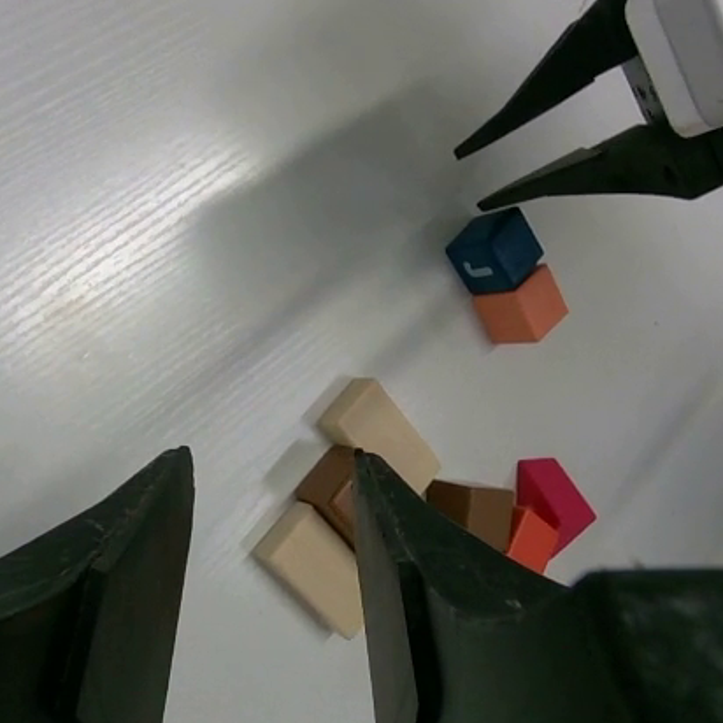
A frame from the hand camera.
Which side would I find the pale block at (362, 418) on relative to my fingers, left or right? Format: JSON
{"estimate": "right"}
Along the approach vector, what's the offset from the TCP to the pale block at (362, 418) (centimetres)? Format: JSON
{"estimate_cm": 10.2}
